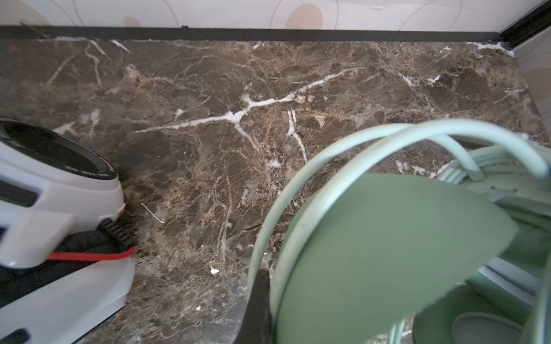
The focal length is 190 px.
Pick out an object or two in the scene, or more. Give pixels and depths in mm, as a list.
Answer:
- white headphones (68,191): 110 mm

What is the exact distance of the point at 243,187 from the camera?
0.666 ft

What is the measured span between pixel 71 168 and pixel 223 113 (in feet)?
0.436

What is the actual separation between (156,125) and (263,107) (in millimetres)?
115

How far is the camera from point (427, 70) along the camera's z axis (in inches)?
11.40

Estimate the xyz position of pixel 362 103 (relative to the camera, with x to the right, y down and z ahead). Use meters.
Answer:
(0.118, -0.085, 0.254)

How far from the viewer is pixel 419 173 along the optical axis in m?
0.249

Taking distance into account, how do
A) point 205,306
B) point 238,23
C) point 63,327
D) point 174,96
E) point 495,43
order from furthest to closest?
point 495,43
point 238,23
point 174,96
point 205,306
point 63,327

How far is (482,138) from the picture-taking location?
6.8 centimetres

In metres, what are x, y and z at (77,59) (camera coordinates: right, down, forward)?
(-0.201, -0.108, 0.197)

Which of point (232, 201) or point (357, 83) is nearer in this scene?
point (232, 201)

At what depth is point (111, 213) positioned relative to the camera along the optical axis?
0.135 metres

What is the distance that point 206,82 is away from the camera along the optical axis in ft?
0.717

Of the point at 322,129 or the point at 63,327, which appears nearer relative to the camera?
the point at 63,327

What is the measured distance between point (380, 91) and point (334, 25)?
0.120 metres

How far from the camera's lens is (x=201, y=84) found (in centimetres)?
21.7

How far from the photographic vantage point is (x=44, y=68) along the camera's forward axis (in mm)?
189

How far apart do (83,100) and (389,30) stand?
0.425 m
